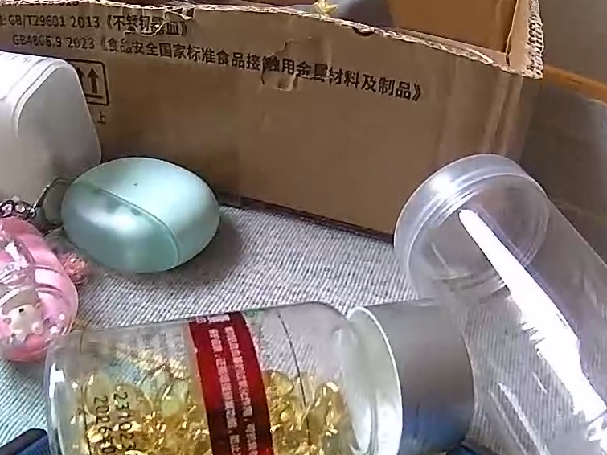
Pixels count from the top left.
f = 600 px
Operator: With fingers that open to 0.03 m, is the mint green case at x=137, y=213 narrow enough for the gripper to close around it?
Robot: No.
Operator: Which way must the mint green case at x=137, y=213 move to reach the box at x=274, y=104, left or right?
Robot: Right.
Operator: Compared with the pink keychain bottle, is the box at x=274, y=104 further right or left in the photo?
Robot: Right.
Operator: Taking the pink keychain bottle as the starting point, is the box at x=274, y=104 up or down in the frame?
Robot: Up.
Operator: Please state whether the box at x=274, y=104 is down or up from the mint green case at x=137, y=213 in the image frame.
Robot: Up.
